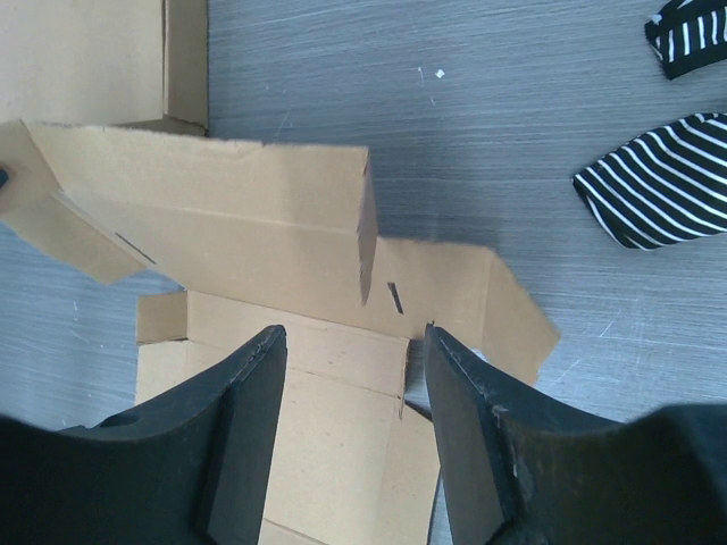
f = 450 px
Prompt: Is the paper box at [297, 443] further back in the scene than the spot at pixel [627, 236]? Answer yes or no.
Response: Yes

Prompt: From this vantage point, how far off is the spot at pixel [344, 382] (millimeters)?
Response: 449mm

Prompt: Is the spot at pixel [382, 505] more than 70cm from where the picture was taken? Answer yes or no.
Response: No

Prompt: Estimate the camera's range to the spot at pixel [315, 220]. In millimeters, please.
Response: 268mm

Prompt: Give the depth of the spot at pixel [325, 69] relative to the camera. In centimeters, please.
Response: 43.5cm

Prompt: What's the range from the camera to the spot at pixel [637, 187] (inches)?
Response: 13.2in

